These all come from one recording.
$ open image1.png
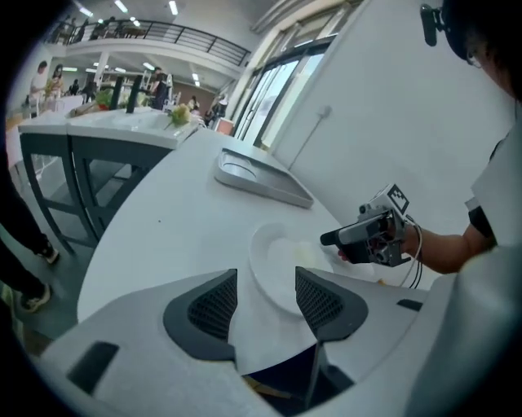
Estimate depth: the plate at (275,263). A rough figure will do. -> Approximately 6 inches
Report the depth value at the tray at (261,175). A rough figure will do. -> Approximately 15 inches
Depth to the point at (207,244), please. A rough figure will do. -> Approximately 5 inches
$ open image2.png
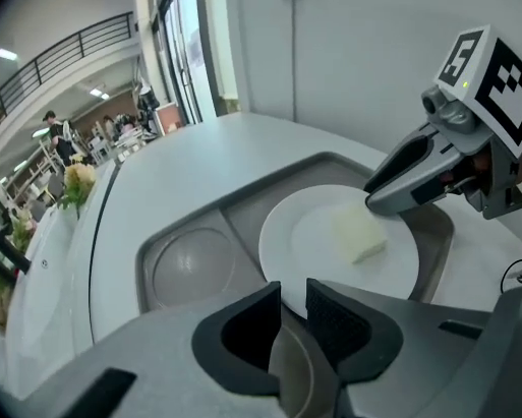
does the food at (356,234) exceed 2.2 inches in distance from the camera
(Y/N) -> Y
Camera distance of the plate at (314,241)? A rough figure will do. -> Approximately 5 inches
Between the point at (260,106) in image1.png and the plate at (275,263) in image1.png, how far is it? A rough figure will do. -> Approximately 123 inches
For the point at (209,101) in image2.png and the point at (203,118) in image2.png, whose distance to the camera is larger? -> The point at (203,118) in image2.png
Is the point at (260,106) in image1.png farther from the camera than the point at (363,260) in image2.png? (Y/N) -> Y
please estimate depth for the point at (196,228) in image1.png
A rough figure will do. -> Approximately 6 inches
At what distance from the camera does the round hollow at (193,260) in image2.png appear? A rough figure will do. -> Approximately 6 inches
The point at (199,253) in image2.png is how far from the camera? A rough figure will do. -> Approximately 6 inches
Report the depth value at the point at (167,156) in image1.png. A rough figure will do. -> Approximately 10 inches
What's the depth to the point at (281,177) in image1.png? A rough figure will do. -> Approximately 20 inches
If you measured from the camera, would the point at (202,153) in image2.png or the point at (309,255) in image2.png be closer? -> The point at (309,255) in image2.png
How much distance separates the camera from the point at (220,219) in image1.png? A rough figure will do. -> Approximately 7 inches
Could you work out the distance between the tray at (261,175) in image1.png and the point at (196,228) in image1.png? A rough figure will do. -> Approximately 11 inches
